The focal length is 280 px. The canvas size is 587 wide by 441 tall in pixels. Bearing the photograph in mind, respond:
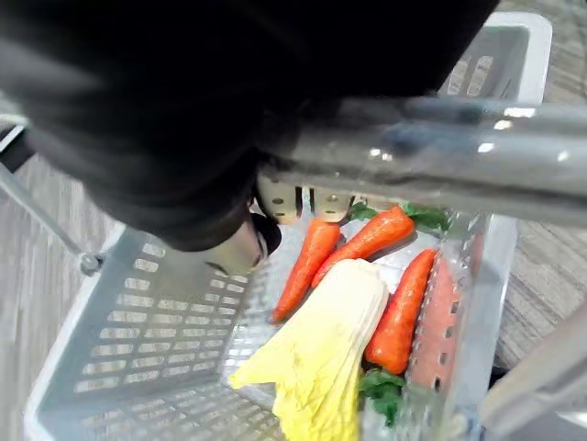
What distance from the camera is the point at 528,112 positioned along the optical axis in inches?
1.82

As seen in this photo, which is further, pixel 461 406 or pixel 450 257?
pixel 450 257

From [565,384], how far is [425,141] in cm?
9.0

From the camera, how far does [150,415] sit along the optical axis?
0.25 m

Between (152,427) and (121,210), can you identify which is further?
(152,427)

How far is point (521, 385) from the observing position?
0.307ft

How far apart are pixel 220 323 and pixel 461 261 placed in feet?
0.94

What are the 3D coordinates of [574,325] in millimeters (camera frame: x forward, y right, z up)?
(72, 77, -25)

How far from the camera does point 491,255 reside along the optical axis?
0.406 ft

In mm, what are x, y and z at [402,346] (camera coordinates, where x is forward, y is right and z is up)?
(258, 108, -108)

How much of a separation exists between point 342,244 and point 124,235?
246mm

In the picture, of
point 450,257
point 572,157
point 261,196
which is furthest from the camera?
point 450,257

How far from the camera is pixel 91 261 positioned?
8.89 inches

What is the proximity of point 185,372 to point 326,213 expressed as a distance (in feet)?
0.96

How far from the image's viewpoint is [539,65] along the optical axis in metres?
0.15

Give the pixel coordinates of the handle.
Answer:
(431, 147)

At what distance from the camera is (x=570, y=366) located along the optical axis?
7.7 centimetres

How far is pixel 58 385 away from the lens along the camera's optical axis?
0.21 meters
